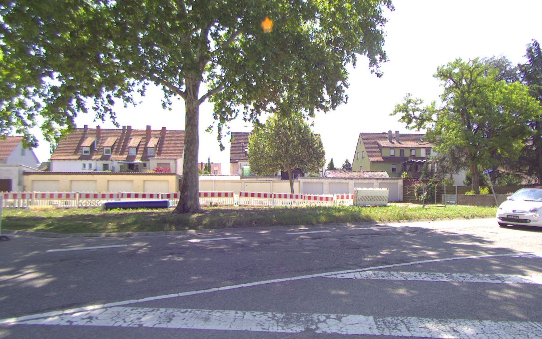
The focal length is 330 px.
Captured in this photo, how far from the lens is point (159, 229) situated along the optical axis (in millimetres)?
9938

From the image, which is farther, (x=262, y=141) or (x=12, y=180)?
(x=12, y=180)

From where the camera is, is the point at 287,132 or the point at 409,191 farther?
the point at 409,191

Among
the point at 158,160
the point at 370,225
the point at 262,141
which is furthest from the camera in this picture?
the point at 158,160

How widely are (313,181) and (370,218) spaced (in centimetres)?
2402

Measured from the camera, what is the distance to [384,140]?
5926cm

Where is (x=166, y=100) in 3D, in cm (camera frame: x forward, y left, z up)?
(1671, 515, 329)

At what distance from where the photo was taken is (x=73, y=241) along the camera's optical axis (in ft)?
26.3

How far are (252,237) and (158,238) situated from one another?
7.93 feet

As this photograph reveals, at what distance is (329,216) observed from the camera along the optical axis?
1247 centimetres

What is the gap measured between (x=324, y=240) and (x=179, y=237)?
12.4 feet

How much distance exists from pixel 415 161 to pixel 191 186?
49.7 meters

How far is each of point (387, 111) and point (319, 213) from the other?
84.8 feet

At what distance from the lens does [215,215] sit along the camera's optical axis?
37.6 ft

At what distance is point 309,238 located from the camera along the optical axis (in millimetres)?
8592

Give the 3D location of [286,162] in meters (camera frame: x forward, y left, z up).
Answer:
(27.33, -1.32, 0.54)

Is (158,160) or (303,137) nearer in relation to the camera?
(303,137)

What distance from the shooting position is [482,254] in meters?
6.83

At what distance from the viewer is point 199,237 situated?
8667 millimetres

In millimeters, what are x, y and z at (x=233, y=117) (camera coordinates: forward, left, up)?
(19287, 2144, 2885)

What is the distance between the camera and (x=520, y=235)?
30.8 feet

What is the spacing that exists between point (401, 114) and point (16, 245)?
113 feet

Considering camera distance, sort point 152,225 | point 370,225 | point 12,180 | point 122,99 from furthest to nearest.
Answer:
point 12,180 → point 122,99 → point 370,225 → point 152,225
